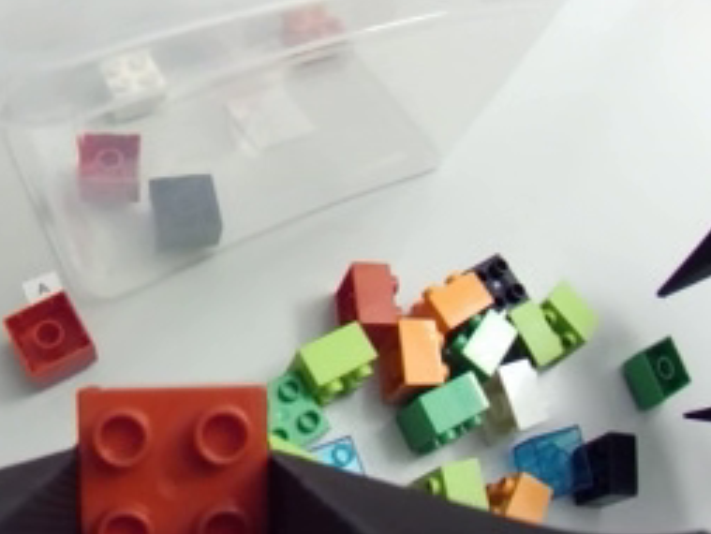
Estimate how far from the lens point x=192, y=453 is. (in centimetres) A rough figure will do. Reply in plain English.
Along the camera's viewing axis, point x=192, y=453 is 10 centimetres out.
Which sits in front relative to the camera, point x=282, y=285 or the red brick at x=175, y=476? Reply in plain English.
Between the red brick at x=175, y=476 and point x=282, y=285, the nearer to the camera turns out to be the red brick at x=175, y=476.
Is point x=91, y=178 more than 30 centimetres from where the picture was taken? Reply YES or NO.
NO
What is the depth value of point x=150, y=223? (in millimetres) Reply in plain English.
The distance from the camera to point x=150, y=223 is 245 millimetres.
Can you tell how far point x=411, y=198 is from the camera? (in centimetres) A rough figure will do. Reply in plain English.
Measured from the camera, point x=411, y=198 is 37 centimetres away.
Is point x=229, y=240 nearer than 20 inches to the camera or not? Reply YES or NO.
YES
